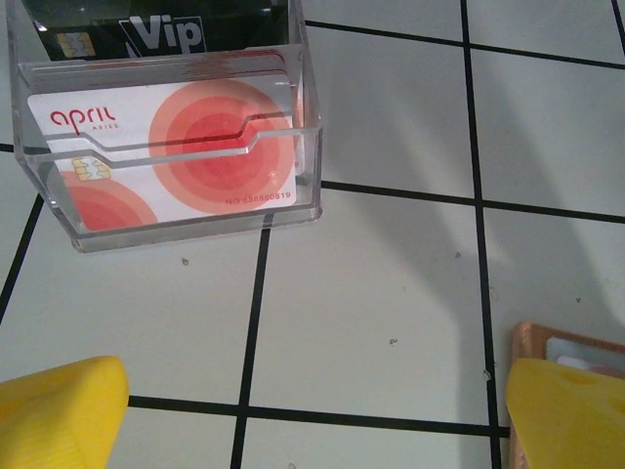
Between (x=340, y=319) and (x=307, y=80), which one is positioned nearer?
(x=307, y=80)

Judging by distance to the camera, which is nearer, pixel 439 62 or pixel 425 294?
pixel 425 294

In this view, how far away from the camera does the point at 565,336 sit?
6.58 inches

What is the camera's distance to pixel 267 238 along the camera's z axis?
0.17 metres

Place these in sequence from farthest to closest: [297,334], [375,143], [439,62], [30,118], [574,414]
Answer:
[439,62] → [375,143] → [297,334] → [30,118] → [574,414]

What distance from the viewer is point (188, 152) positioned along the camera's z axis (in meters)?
0.14

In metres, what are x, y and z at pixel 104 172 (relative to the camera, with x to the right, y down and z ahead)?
(-0.075, -0.023, 0.139)

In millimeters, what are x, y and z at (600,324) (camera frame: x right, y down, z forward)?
(129, 39, 171)

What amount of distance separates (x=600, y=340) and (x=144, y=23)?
9.00 inches

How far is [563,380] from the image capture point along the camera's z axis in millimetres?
77

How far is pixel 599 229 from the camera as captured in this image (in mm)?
187

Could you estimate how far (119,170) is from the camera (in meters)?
0.14

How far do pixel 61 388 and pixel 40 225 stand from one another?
0.386 feet

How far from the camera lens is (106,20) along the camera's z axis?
5.52 inches

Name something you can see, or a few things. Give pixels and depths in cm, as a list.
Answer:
- red-and-white card (195, 148): 14.1 cm
- dark card (161, 30): 14.6 cm

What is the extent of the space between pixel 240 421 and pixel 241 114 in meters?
0.11

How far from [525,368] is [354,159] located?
0.409 ft

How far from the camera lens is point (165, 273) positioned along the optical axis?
162mm
